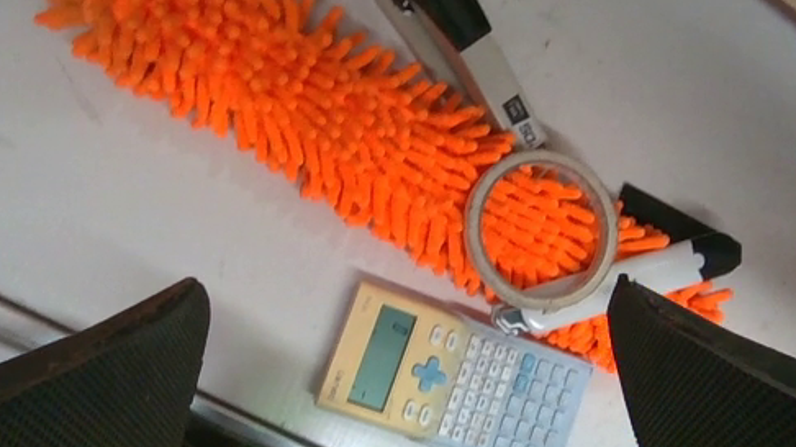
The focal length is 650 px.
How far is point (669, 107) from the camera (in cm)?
44.8
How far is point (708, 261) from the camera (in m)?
0.404
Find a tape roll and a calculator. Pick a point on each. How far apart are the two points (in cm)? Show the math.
Tape roll: pixel (565, 166), depth ≈ 37.6 cm
Calculator: pixel (420, 370), depth ≈ 38.1 cm
Offset in the image plane ≈ 14.8 cm
Depth offset = 38.1 - 37.6 = 0.5 cm
Total distance = sqrt(offset in the image plane^2 + depth offset^2) = sqrt(14.8^2 + 0.5^2) = 14.8 cm
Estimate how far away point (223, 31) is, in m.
0.345
